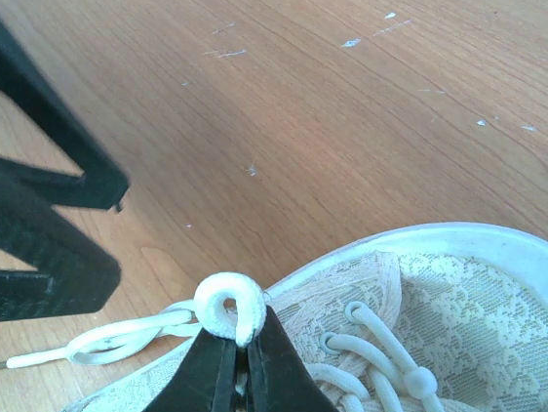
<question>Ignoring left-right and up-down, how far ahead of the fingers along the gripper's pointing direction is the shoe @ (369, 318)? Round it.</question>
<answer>Around 3 centimetres to go.</answer>
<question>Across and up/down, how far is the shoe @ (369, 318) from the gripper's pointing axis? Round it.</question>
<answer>Move 4 centimetres to the right and 3 centimetres down.</answer>
